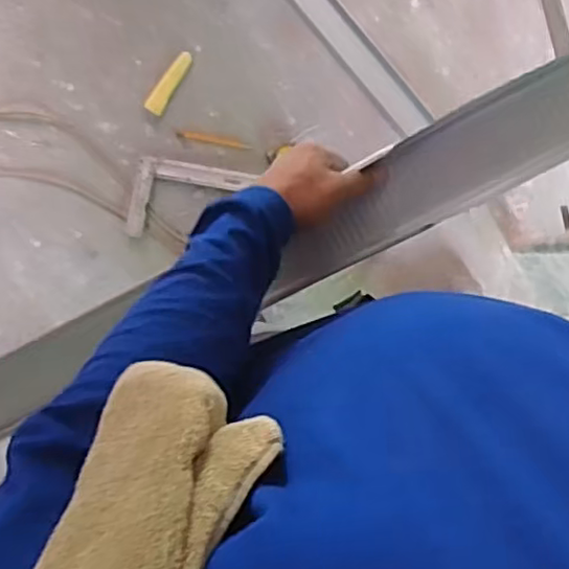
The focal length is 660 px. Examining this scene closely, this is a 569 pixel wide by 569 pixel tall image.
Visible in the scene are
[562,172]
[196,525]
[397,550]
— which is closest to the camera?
[397,550]

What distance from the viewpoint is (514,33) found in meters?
1.25

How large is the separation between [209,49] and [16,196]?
17.86 inches

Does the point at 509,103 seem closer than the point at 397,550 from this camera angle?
No

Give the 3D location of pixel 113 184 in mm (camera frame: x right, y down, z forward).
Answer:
(-318, -191, 1312)

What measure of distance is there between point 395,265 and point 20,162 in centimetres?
73.1

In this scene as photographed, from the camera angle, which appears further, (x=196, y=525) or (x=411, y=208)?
(x=411, y=208)

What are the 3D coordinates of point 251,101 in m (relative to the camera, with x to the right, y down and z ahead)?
(-0.060, -0.356, 1.305)

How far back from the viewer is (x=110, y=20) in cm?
131.2

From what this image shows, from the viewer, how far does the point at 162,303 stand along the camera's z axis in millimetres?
446

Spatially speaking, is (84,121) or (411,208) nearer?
(411,208)

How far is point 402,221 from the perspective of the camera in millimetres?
602

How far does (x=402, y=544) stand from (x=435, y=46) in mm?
1240

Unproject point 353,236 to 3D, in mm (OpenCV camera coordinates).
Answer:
(64, -44, 604)

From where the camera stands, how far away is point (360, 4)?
1.28m

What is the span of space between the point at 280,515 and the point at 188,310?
0.744 feet

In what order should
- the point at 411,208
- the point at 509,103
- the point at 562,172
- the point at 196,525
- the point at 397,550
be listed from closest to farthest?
the point at 397,550 → the point at 196,525 → the point at 509,103 → the point at 411,208 → the point at 562,172

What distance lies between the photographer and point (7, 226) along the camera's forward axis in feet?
4.32

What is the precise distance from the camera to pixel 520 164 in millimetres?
565

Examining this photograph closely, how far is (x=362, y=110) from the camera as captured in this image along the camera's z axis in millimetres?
1277

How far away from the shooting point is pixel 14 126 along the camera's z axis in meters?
1.32

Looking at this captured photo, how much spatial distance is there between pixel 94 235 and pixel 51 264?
0.313 ft

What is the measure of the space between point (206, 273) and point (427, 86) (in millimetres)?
953
